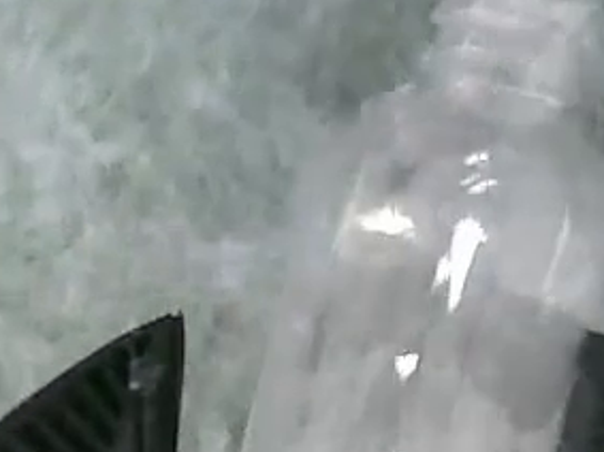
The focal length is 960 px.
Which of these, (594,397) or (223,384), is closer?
(594,397)

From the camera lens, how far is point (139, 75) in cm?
14.0

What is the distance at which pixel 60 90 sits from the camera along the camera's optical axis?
0.142 m

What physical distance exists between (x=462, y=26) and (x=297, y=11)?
0.024 meters

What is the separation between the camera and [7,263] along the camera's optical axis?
0.505 ft

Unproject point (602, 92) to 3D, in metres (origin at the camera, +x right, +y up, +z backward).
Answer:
(0.044, 0.019, -0.141)

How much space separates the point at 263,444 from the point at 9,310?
47 mm

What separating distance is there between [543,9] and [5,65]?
7.8 cm

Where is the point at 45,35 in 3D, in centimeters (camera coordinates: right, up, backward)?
(-3.7, 2.8, -13.8)

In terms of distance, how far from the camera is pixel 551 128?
0.464 feet

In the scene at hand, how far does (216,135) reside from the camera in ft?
0.473

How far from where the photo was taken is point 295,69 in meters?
0.140

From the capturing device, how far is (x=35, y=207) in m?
0.150

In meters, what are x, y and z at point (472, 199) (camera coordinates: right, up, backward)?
(0.024, 0.004, -0.135)

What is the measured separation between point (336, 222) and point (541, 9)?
4.2 cm

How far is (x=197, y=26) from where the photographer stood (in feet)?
0.451

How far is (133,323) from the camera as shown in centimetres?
15.9
